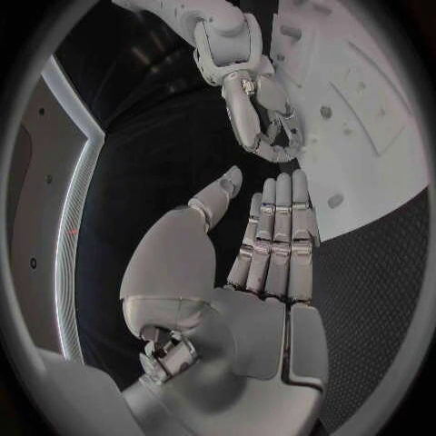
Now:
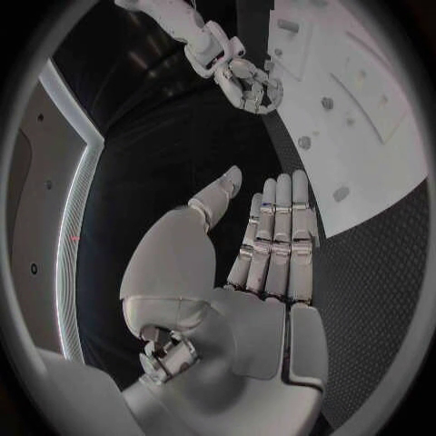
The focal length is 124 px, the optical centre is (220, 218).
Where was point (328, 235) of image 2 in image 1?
[322, 240]
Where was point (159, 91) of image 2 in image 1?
[160, 88]
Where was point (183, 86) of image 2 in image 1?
[185, 84]
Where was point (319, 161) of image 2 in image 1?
[316, 168]
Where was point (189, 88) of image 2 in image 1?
[191, 86]
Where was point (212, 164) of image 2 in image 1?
[212, 164]
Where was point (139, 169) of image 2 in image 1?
[139, 166]
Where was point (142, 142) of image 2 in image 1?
[142, 138]
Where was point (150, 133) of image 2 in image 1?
[151, 129]
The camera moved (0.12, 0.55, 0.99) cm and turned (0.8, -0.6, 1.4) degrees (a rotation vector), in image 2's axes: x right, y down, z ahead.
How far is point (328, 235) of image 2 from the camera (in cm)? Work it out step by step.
In image 1: (322, 240)
Lens distortion: too large to triangulate
Depth ~ 18.0 cm
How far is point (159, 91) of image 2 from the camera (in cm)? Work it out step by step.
In image 1: (160, 88)
Lens distortion: too large to triangulate
Depth ~ 104.7 cm
